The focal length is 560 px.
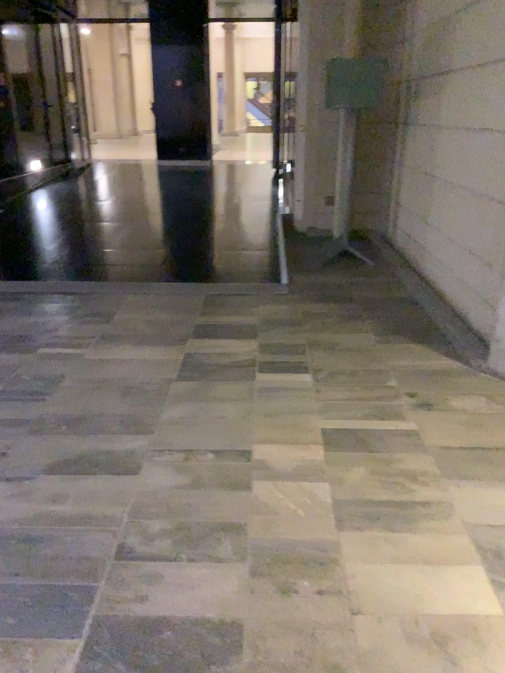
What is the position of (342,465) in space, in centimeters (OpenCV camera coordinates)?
(37, 56, 231)

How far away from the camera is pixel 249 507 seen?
6.80 ft

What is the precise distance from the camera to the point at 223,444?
2.48m

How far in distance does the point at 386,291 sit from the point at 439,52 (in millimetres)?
1906

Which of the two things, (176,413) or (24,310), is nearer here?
(176,413)

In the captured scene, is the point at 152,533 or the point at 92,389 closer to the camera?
the point at 152,533

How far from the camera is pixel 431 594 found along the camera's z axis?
5.55ft

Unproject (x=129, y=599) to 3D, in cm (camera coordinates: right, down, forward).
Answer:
(-37, 81, 168)

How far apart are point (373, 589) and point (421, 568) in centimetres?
19

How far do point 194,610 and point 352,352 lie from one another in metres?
2.03

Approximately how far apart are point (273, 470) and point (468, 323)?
2.12 metres

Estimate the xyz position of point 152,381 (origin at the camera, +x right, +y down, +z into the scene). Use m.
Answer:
(-0.54, 0.28, 3.04)

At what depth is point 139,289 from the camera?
15.3 feet

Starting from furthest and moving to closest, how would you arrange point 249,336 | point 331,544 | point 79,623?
point 249,336 → point 331,544 → point 79,623

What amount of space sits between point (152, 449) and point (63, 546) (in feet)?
2.04

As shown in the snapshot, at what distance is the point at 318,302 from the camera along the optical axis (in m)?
4.30

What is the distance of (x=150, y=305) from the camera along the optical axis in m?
4.25

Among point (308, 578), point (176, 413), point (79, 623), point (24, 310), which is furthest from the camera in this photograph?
point (24, 310)

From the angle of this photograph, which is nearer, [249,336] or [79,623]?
[79,623]

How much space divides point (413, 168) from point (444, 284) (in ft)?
4.22

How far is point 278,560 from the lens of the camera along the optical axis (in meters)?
1.83

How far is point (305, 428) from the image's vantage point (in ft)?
8.50

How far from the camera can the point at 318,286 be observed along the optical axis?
15.3 ft
